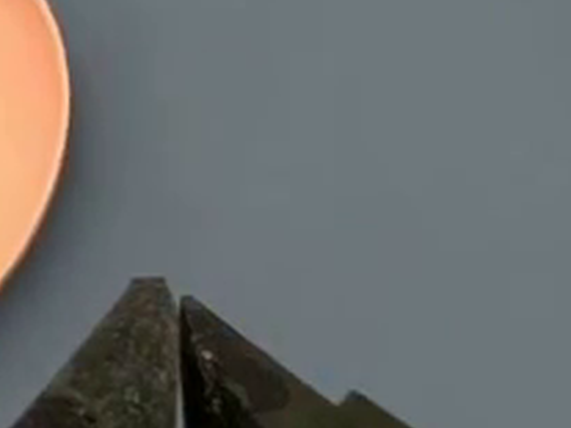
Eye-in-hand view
Q1. What's the camera depth reading for pixel <128, 125>?
A: 317 millimetres
B: 197 millimetres
A1. A: 317 millimetres

Q2. Along the camera's depth axis, how much farther is pixel <326, 247> than pixel <106, 390>?
A: 105 millimetres
B: 24 millimetres
C: 50 millimetres
D: 221 millimetres
A2. D: 221 millimetres

Q3. Range to pixel <451, 349>?
A: 152 millimetres
B: 81 millimetres
C: 282 millimetres
A3. C: 282 millimetres

Q4. how far away is pixel <64, 305> from the camera in this shot
A: 624 millimetres
B: 1313 millimetres
C: 297 millimetres
D: 2761 millimetres
A4. C: 297 millimetres

Q5. Give me the range from the camera to pixel <448, 86>.
A: 310 millimetres
B: 218 millimetres
A5. A: 310 millimetres

